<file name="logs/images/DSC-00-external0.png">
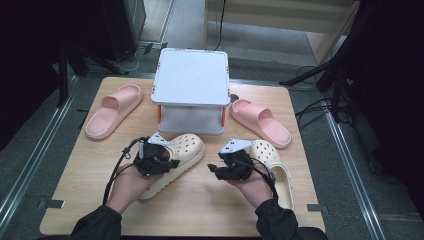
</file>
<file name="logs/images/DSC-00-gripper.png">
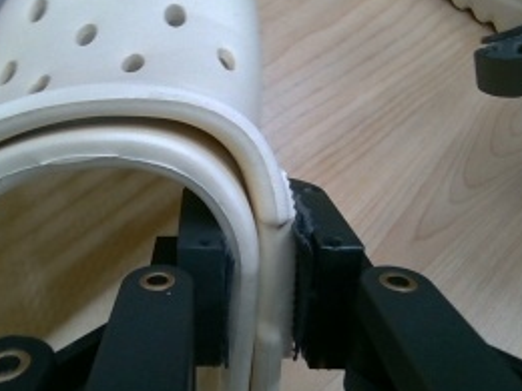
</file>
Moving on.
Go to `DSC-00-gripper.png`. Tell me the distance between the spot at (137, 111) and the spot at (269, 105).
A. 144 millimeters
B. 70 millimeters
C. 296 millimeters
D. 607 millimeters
A

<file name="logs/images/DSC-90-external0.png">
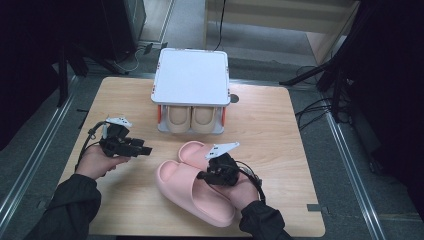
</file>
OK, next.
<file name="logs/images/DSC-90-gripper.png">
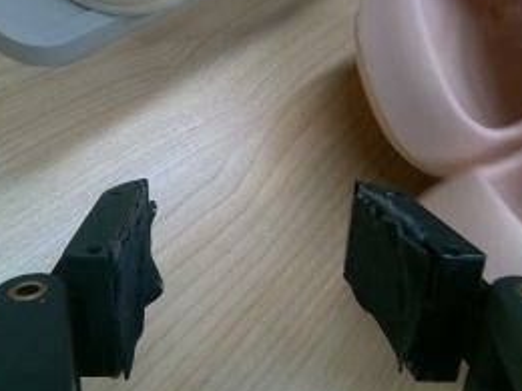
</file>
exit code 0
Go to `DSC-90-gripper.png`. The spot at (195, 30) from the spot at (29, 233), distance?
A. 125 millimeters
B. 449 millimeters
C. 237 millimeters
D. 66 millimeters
A

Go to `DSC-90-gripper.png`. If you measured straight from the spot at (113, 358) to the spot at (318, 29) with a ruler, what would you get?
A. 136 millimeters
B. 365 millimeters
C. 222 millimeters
C

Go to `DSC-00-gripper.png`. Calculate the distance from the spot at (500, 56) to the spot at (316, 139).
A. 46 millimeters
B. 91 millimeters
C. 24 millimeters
B

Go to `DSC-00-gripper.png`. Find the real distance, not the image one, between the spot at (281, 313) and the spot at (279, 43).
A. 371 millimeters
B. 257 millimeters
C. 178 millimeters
C

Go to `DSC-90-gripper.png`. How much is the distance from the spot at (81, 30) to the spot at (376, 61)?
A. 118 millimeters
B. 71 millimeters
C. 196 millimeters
A

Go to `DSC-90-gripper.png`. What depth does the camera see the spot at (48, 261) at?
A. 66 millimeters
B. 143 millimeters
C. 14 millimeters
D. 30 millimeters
B

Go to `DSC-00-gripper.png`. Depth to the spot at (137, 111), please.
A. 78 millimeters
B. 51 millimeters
A

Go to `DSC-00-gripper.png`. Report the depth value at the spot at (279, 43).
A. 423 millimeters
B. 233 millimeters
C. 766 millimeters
B

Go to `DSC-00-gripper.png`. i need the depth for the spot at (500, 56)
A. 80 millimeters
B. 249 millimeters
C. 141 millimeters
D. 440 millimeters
C

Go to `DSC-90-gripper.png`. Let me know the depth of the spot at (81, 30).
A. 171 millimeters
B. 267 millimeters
A

